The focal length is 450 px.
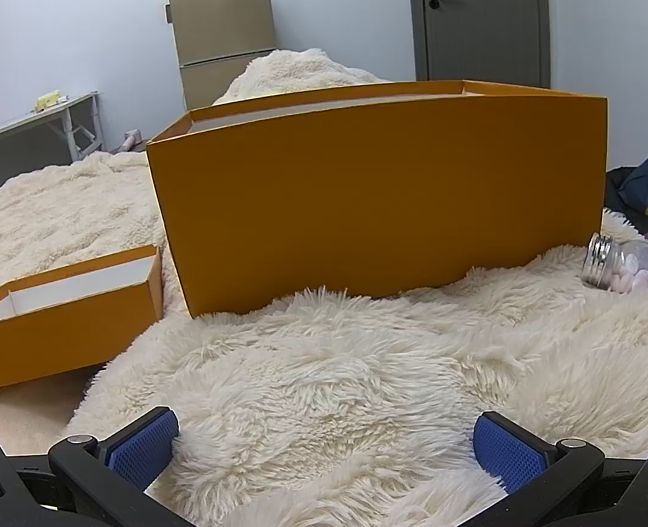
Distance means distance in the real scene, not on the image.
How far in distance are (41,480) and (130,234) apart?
511mm

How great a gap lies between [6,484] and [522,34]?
89.91 inches

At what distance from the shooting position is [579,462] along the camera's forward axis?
0.077 metres

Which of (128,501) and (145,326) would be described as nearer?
(128,501)

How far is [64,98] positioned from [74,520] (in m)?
1.879

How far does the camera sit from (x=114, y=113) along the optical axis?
167.9cm

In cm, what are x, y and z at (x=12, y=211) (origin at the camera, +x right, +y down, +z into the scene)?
(-72.9, -14.2, 88.5)

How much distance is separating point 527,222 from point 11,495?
282 mm

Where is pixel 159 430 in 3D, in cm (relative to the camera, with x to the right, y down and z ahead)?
(-4.9, 4.9, 12.2)

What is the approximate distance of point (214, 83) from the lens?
1455 mm

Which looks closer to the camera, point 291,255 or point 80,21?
point 291,255

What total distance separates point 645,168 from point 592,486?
1518 millimetres

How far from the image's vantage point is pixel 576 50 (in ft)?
5.418

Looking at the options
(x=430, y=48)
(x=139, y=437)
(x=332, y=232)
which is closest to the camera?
(x=139, y=437)

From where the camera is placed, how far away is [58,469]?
7.5 cm

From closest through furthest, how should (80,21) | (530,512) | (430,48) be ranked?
(530,512) → (80,21) → (430,48)

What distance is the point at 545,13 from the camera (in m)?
1.752

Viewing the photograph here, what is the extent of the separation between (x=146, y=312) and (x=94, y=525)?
8.33 inches

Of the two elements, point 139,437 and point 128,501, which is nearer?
point 128,501

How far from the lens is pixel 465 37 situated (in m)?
1.767

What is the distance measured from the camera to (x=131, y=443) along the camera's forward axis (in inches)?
4.03

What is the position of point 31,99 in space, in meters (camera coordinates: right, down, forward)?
(-1.229, -0.731, 1.551)

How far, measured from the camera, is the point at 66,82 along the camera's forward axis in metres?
1.571
